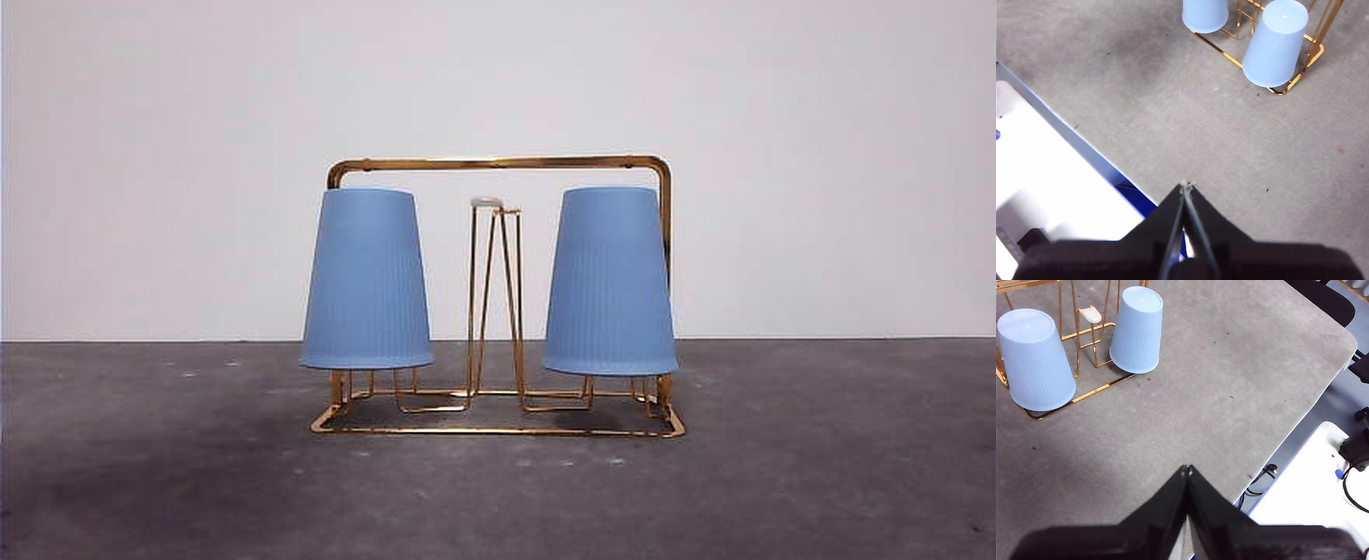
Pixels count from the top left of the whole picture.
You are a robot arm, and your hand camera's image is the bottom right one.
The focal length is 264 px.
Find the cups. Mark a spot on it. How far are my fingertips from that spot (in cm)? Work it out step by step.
Where the fingertips would meet: pixel (1186, 473), depth ≈ 13.3 cm
Cups: pixel (1034, 359), depth ≈ 29.7 cm
Ahead = object depth − fingertip depth = 29.7 − 13.3 = 16.4 cm
Right of the fingertips ≈ -17.0 cm
Down from the fingertips ≈ -9.5 cm
Straight-line distance = √(ahead² + right² + down²) = √(16.4² + (-17.0)² + (-9.5)²) = 25.5 cm
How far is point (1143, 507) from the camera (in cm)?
8.9
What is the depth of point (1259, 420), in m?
0.51
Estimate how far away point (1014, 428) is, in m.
0.38
